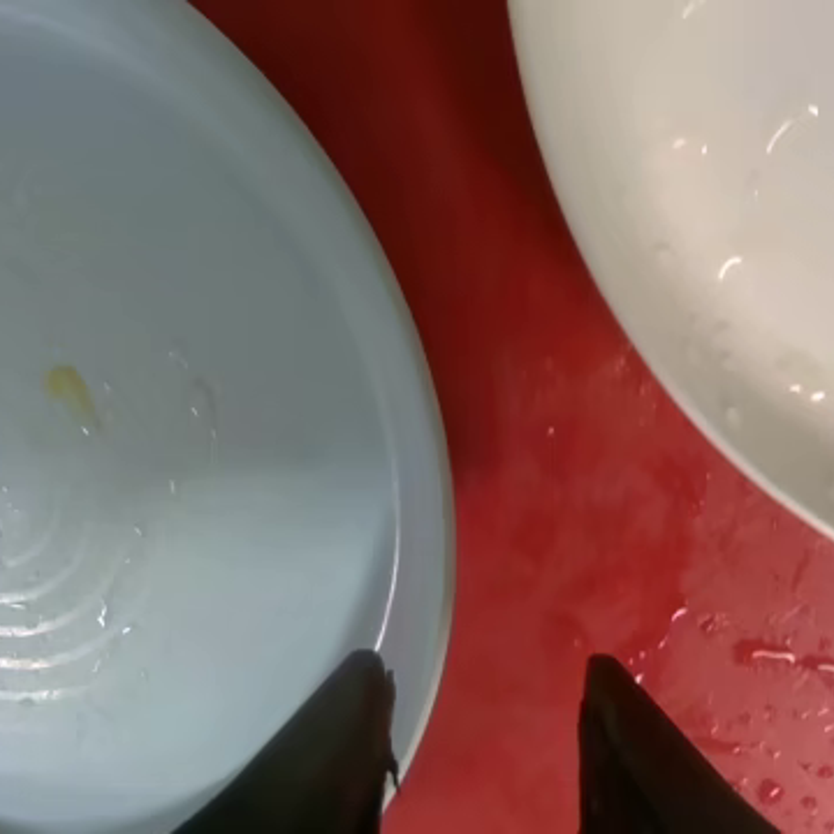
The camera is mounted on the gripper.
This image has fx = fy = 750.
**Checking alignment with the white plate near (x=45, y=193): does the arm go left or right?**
left

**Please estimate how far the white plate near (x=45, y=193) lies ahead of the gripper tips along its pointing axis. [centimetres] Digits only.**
5.3

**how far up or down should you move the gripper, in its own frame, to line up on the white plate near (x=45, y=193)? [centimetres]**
up by 5.3

